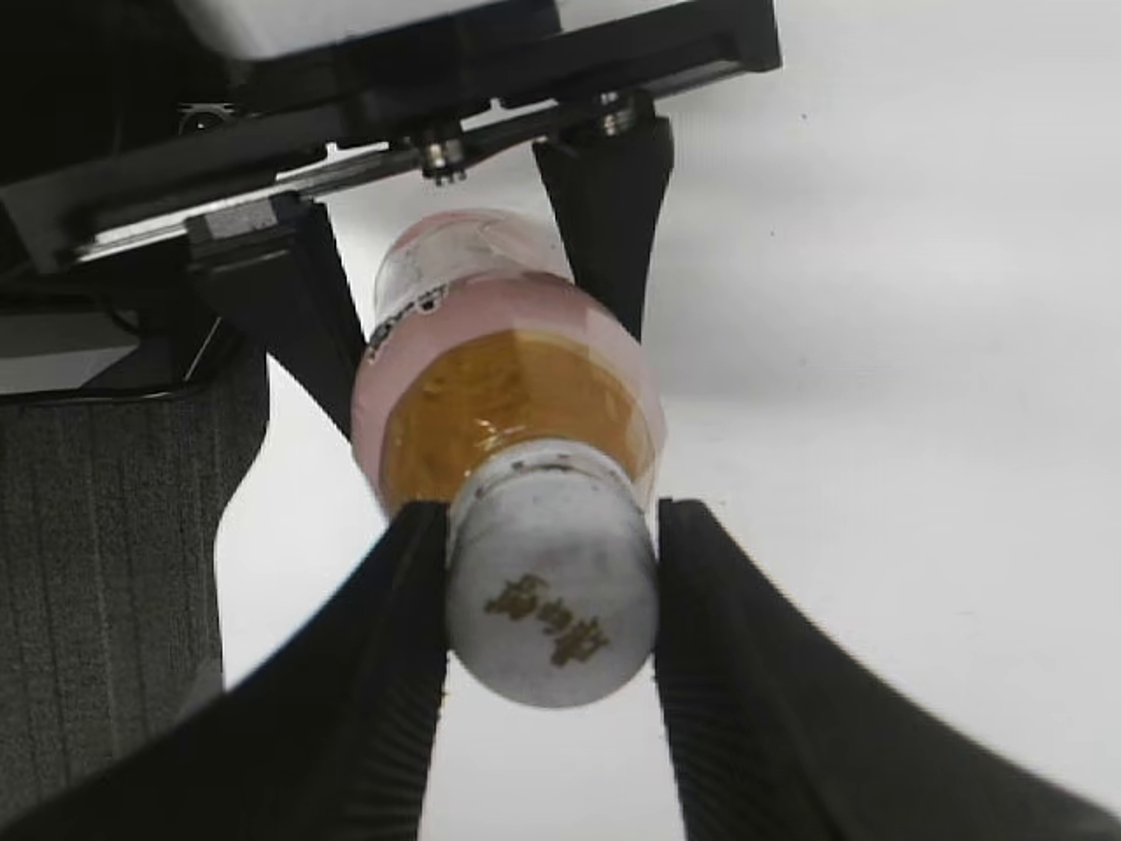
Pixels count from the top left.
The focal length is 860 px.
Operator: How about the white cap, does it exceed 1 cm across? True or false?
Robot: true
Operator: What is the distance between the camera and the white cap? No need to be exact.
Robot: 11 cm
